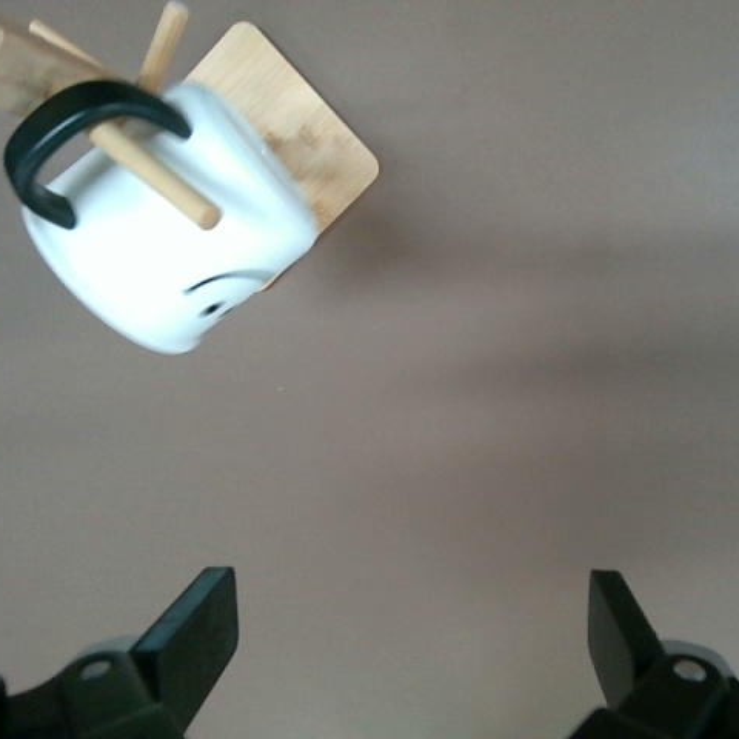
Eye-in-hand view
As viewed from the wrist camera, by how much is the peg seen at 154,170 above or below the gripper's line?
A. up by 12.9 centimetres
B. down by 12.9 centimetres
A. up by 12.9 centimetres
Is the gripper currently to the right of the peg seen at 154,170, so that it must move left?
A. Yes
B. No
A. Yes
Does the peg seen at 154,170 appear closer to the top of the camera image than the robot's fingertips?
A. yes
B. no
A. yes
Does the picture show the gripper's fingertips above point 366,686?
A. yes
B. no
A. yes
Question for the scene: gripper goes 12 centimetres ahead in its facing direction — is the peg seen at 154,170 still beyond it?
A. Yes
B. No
B. No
